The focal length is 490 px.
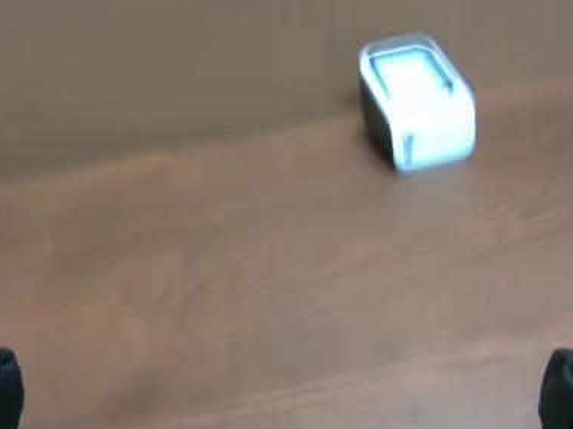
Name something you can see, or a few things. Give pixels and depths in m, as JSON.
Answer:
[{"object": "scanner", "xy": [419, 104], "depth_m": 0.492}]

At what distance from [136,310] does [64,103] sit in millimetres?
327

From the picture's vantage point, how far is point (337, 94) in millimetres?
633

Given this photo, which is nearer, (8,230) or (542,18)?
(8,230)

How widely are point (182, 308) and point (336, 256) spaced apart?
0.136 meters

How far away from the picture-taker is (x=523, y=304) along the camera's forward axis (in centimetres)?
35.8

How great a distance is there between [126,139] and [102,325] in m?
0.311

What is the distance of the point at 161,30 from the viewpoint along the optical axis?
0.559m

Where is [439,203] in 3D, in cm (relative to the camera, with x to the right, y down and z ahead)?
(14.3, -1.1, 46.4)

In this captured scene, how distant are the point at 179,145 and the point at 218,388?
1.224 feet

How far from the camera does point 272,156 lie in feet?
1.884

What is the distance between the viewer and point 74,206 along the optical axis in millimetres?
540

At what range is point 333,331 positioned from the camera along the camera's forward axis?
14.16 inches

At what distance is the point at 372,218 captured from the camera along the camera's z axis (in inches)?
18.01

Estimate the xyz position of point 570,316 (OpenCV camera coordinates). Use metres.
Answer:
(0.197, 0.071, 0.345)

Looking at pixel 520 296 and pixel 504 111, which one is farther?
pixel 504 111

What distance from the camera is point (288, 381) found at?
33.0 cm

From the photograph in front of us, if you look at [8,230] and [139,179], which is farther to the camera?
[139,179]
